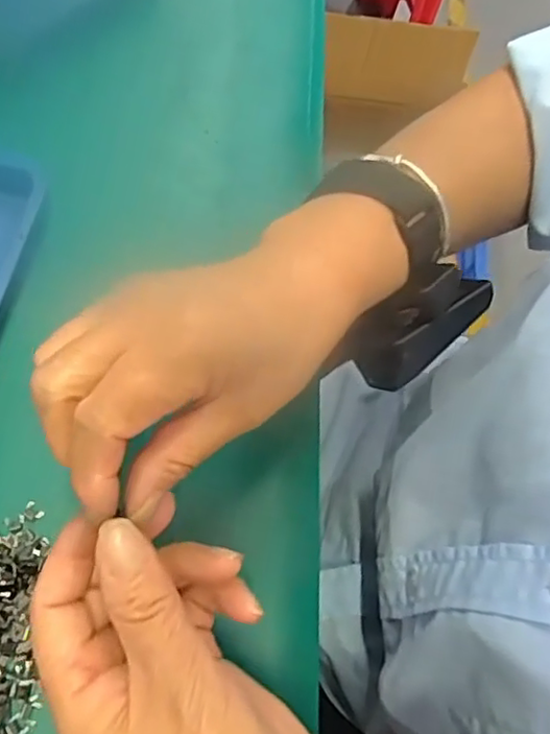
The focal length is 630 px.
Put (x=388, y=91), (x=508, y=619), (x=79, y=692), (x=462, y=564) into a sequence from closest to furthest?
(x=79, y=692) < (x=508, y=619) < (x=462, y=564) < (x=388, y=91)

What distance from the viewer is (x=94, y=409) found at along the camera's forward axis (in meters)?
0.197

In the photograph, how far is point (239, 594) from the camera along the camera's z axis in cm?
24.5

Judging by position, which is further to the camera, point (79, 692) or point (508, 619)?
point (508, 619)

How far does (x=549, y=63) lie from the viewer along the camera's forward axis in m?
0.304

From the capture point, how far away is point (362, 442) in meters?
0.453

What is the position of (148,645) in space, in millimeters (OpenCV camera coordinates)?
(-42, 86, 196)

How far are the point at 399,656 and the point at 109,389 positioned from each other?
20.3cm

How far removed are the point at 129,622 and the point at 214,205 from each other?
0.822 feet

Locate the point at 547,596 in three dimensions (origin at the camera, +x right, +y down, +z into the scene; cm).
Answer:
(9.0, 7.9, 23.9)

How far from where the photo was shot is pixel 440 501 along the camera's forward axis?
0.317 meters

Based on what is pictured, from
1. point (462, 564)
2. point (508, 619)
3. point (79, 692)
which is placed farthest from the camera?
point (462, 564)

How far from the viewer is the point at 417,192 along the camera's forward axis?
0.942 feet

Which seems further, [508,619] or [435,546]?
[435,546]

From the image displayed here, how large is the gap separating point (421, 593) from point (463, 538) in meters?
0.037

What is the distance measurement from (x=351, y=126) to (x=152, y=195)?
820 mm

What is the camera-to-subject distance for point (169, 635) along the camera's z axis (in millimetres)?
198

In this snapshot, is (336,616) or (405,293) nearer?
(405,293)

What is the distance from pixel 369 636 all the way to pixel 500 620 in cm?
16.9

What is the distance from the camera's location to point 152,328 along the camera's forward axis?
0.204 meters

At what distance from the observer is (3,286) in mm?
326

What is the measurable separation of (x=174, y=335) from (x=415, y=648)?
0.624 feet

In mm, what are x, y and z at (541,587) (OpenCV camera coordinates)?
(89, 77, 243)
